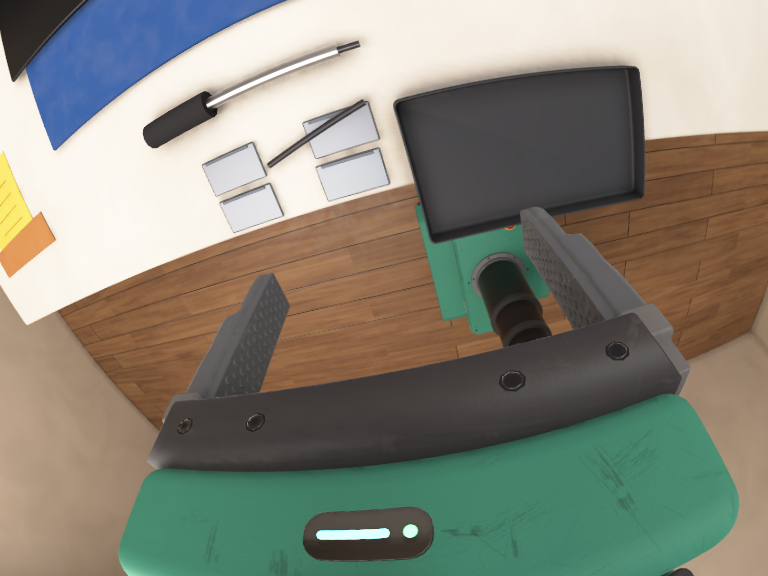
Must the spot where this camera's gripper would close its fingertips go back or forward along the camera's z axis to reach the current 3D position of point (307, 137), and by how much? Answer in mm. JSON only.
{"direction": "forward", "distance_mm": 305}

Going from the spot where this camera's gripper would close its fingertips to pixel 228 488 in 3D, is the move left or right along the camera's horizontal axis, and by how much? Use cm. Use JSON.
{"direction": "left", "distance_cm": 3.4}

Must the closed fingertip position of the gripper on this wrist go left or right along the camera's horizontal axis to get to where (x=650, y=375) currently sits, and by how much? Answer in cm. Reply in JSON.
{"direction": "right", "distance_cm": 3.9}

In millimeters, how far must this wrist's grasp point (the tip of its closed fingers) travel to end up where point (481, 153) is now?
399

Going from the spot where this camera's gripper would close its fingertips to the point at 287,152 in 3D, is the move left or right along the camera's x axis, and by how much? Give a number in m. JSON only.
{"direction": "left", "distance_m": 0.144}

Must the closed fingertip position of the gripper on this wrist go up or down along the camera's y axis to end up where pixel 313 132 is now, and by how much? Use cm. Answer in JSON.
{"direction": "up", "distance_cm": 20.4}

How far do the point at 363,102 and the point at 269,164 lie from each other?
0.17m

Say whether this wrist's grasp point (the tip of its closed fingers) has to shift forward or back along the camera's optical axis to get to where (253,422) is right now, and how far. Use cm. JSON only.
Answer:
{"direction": "back", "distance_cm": 8.7}

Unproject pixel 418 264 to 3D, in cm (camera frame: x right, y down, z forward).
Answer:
(14.1, -9.6, 144.0)

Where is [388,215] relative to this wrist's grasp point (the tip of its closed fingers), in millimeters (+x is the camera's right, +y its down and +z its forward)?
(11, -263, 1171)

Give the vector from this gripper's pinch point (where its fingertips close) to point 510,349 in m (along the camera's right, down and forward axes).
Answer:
(0.018, 0.024, -0.089)

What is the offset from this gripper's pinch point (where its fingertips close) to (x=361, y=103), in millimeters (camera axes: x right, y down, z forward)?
(-36, -234, 275)

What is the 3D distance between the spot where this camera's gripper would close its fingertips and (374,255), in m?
1.27

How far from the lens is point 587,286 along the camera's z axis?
0.09 metres

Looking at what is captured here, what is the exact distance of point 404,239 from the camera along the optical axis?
54.26 inches

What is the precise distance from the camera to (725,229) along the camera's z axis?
4.141ft

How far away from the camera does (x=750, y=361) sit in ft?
4.99

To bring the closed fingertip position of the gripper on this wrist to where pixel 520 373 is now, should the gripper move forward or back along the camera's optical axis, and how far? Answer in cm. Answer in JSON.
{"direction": "back", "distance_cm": 9.4}
